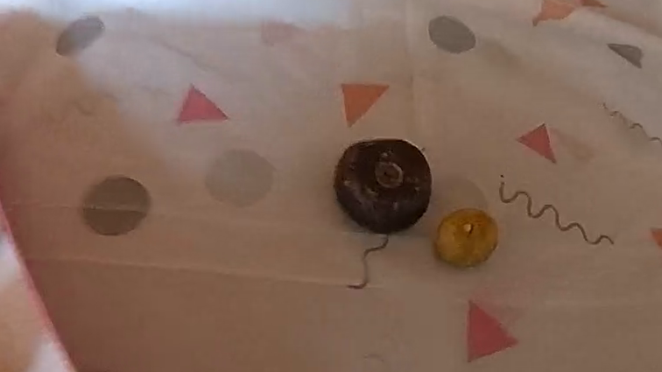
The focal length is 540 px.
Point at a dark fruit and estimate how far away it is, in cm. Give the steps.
Position in the image: (383, 179)
Edge pixels: (334, 186), (431, 186)
Size in pixels = 431 - 334 = 97 px
Actual size ~ 4.1 cm
Distance from the camera = focal length * actual size / size in pixels = 540 * 4.1 / 97 = 22.8 cm
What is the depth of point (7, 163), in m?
0.193
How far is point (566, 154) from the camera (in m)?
0.291
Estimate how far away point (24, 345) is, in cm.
16.0
